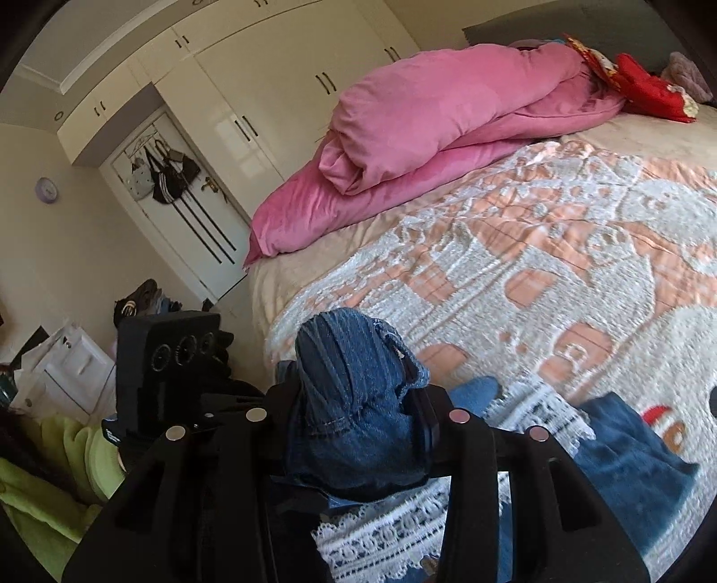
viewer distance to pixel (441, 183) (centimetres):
57
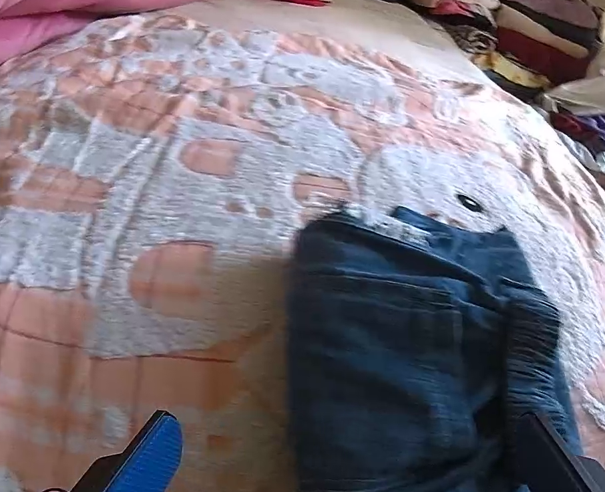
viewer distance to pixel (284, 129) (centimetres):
38
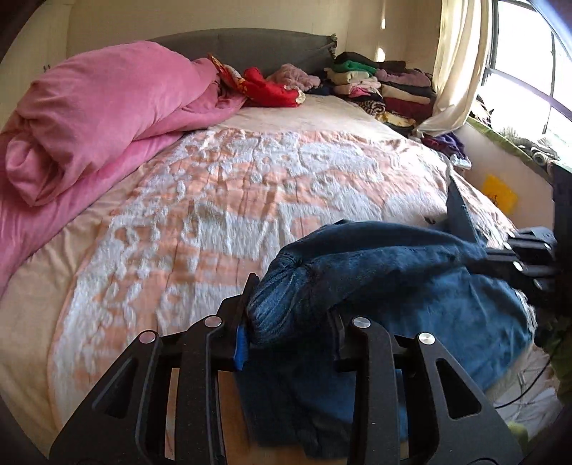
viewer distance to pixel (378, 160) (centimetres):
51
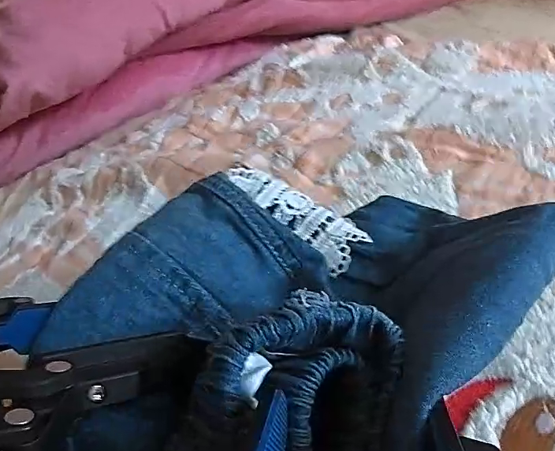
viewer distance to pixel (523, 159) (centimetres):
30
